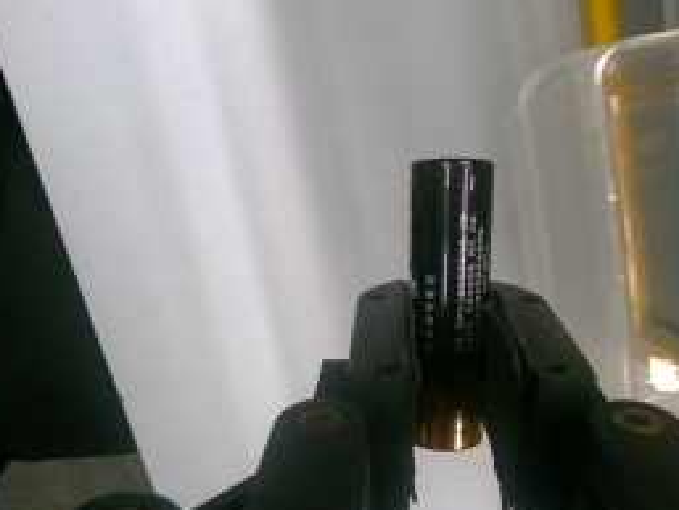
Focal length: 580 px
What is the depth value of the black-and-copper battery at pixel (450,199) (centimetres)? 9.9 centimetres.
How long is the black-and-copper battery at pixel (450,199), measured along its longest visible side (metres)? 0.054 metres.
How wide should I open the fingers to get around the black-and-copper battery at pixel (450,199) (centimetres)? 1.3 centimetres.
